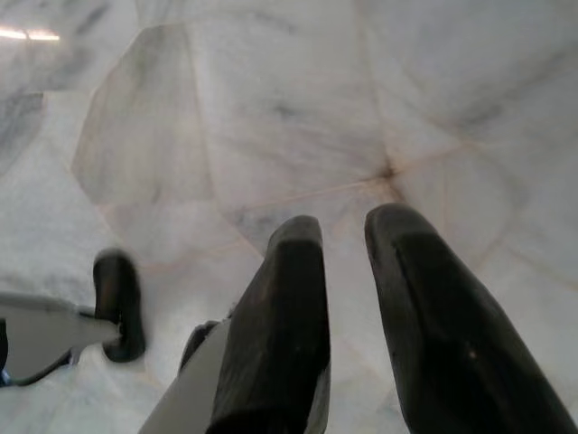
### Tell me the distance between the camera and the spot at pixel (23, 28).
26.1 inches

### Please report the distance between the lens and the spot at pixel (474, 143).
25.3 inches

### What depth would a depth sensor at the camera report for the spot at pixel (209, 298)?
25.4 inches

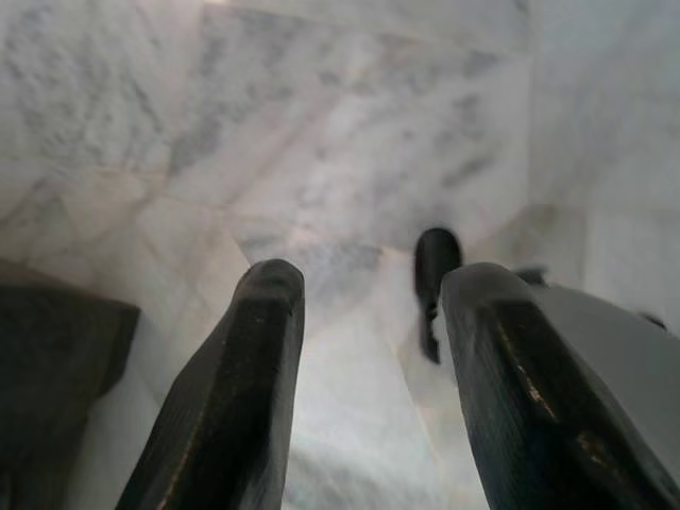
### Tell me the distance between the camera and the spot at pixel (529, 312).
2.9 inches

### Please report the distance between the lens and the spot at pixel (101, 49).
26.3 inches

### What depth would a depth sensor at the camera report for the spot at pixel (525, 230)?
23.8 inches

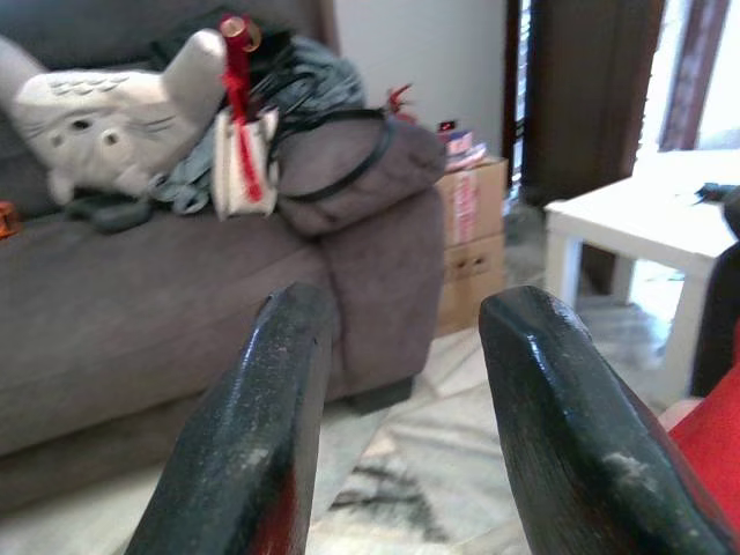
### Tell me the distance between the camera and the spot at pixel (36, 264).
30.4 inches

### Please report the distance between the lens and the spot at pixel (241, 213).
33.7 inches

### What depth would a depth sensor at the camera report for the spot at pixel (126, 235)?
31.8 inches

